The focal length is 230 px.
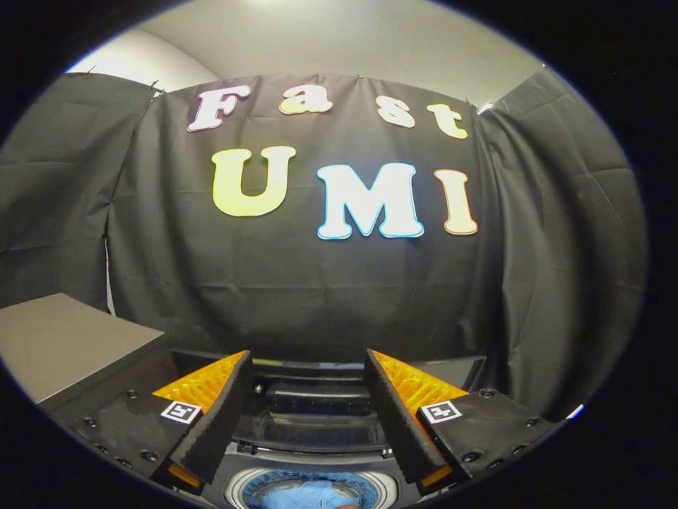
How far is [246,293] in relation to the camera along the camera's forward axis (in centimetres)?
75.5

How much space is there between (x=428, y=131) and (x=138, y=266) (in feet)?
4.62

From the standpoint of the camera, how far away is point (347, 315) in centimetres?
75.8

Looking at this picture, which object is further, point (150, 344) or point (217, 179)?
point (217, 179)

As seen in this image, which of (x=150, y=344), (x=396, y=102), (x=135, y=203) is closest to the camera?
(x=150, y=344)

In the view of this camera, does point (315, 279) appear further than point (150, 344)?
Yes

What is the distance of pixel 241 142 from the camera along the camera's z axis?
0.79 m

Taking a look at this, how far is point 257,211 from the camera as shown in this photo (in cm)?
77.7

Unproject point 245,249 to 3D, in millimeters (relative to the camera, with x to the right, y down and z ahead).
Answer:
(-327, -21, 766)

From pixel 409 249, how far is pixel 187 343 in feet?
3.14

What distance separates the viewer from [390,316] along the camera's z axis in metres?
0.77

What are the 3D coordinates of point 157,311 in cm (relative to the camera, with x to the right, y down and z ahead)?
(-72.9, 26.0, 70.0)

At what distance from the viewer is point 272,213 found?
30.71 inches

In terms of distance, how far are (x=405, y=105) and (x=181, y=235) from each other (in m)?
1.18

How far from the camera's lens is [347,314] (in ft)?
2.49

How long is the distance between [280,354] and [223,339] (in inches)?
9.20

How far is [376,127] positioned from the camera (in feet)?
2.65
